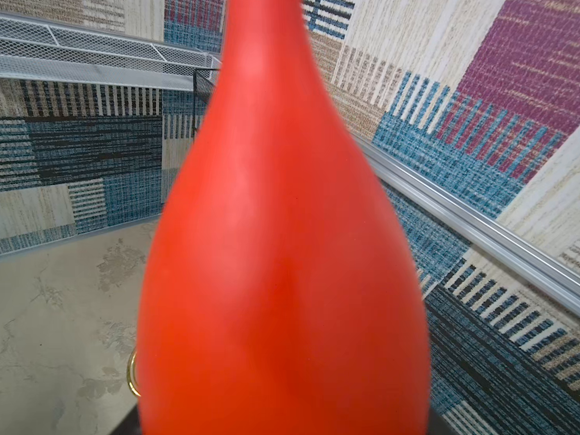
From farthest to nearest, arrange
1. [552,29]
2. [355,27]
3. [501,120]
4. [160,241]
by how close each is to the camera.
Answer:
[355,27] > [501,120] > [552,29] > [160,241]

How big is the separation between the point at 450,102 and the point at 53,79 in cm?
59.6

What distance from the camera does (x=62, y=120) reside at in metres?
0.511

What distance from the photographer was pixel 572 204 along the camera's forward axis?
319mm

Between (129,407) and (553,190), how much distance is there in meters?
0.650

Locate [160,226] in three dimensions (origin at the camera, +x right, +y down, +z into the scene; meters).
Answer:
(-0.031, 0.002, 0.062)

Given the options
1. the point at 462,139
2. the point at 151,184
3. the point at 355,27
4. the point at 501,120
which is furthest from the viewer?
the point at 151,184

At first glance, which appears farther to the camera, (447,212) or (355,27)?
(355,27)

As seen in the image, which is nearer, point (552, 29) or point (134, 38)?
point (552, 29)

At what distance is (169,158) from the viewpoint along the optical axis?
28.30 inches

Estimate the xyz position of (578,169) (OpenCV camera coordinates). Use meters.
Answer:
(0.326, -0.051, 0.308)

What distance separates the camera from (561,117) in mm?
305

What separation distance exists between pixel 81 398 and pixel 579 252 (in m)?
0.703

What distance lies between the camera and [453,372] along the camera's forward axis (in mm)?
475

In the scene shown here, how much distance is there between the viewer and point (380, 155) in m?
0.424

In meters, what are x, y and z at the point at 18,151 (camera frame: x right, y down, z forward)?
(-0.523, -0.119, 0.492)

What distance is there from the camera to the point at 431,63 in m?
0.376

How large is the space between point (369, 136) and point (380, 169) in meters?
0.079

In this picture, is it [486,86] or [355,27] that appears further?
[355,27]

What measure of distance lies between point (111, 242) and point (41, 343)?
23.2 cm

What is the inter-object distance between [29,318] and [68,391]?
0.510ft

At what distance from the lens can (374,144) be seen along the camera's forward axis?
47.0 cm

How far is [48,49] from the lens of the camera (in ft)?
1.339
